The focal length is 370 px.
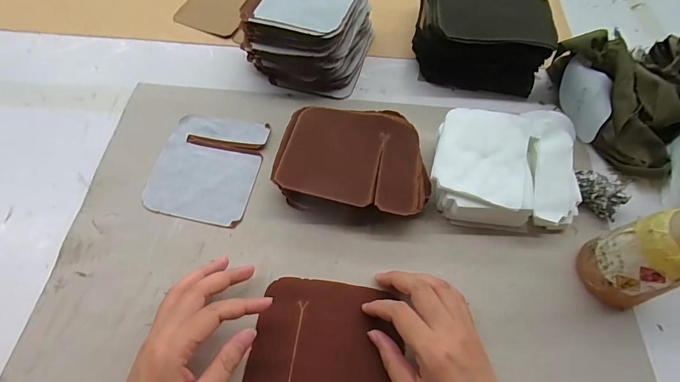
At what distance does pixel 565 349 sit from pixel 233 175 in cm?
36.1

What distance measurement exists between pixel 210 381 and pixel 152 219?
7.02 inches

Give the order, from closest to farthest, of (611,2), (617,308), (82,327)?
(82,327), (617,308), (611,2)

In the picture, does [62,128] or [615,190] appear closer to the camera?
[615,190]

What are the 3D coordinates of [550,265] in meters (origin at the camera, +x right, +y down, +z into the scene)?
(0.207, 0.073, 0.363)

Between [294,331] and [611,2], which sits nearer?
[294,331]

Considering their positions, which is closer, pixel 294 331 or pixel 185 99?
pixel 294 331

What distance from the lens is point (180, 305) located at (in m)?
0.293

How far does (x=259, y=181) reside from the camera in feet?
1.305

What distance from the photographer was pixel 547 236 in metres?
0.380

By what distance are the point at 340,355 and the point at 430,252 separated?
0.131 metres

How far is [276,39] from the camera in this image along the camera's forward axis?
1.318 feet

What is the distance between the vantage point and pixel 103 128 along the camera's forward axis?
420mm

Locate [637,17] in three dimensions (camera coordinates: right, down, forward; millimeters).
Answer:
(435, -254, 540)

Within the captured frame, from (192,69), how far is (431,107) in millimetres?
305

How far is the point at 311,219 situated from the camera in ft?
1.244

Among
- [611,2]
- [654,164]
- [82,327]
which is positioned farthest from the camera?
[611,2]

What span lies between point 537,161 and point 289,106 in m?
0.280

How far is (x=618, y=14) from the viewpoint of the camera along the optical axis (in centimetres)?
54.8

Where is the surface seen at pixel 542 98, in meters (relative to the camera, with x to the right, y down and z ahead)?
(0.259, -0.118, 0.471)

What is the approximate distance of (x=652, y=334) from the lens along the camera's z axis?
0.337 m

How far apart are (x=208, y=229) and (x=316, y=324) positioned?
0.465ft

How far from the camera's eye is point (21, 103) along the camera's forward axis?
43.0 cm
